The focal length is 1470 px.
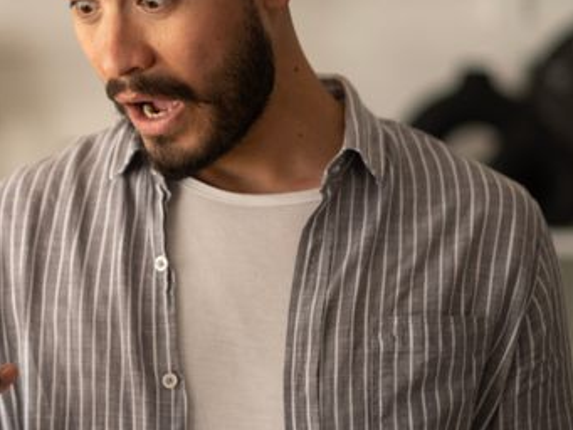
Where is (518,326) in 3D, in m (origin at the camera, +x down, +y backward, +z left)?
(0.12, -1.60, -0.25)

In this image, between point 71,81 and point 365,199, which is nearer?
point 365,199

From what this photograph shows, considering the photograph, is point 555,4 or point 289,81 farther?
point 555,4

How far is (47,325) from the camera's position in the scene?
156 centimetres

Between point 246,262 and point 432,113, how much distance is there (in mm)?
1770

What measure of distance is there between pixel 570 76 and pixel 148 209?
2024 millimetres

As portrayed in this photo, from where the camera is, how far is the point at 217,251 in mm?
1571

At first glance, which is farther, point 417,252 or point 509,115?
point 509,115

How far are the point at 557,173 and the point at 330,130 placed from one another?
5.53 feet

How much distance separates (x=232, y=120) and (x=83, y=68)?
6.29ft

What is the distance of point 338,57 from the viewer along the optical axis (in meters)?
3.42

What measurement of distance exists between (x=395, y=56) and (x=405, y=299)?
191 cm

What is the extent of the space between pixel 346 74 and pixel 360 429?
6.41ft

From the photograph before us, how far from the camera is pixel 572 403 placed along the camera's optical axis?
65.1 inches

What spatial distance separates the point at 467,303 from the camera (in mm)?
1601

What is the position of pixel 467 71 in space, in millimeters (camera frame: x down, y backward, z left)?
(-325, -3347, -408)

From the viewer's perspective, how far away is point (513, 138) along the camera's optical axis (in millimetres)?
3251

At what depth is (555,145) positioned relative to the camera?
325 centimetres

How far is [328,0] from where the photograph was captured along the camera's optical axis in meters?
3.41

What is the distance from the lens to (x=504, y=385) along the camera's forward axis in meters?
1.61

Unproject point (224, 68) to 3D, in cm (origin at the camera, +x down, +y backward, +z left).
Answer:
(-15, -148, 6)
